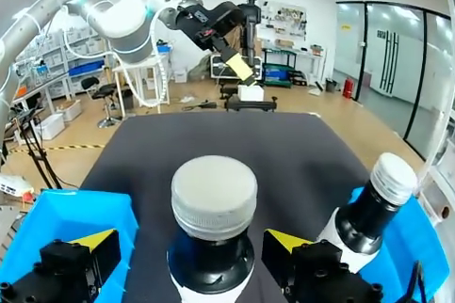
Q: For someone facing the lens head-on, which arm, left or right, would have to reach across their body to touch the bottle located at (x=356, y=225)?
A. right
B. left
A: A
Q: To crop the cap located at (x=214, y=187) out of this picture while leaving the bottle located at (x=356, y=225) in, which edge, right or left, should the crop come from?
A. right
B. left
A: B
